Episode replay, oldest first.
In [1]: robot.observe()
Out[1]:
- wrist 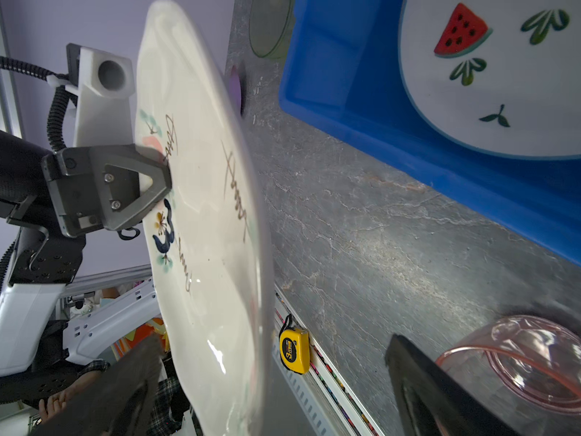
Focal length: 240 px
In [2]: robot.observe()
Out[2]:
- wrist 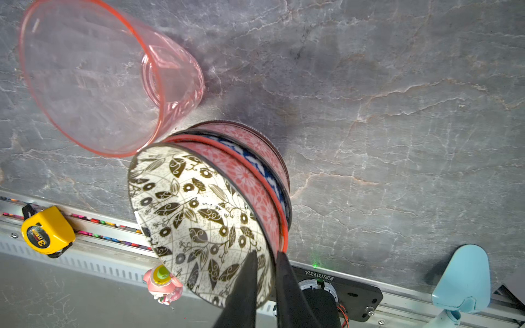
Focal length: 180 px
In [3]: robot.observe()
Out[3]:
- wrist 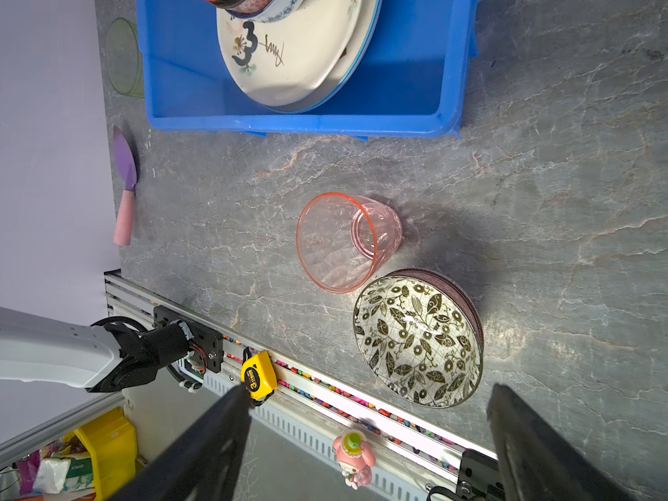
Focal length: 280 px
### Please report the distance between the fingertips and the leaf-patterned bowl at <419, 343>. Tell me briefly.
20.7 cm away.

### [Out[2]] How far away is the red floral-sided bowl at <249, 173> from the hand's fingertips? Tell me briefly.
4.4 cm away.

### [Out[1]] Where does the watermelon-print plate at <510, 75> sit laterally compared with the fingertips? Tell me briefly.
Approximately 15.8 cm to the right.

